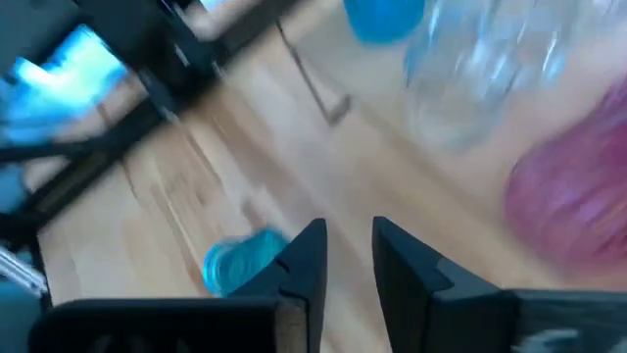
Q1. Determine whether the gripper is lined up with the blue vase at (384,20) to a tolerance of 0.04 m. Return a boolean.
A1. False

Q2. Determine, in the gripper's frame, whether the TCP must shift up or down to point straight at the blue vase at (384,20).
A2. Up

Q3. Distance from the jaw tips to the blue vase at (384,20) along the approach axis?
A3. ~0.182 m

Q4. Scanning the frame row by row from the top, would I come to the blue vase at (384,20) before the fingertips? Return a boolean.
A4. True

